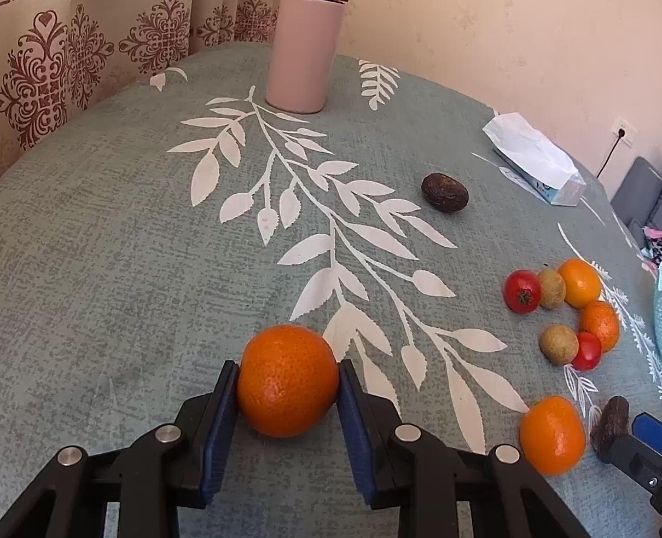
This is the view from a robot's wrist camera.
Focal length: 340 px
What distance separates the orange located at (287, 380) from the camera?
9.8 cm

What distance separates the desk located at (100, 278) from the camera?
13.0 cm

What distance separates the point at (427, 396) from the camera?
14.6 cm

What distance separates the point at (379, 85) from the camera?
42.3 cm

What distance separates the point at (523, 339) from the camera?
18.9 cm

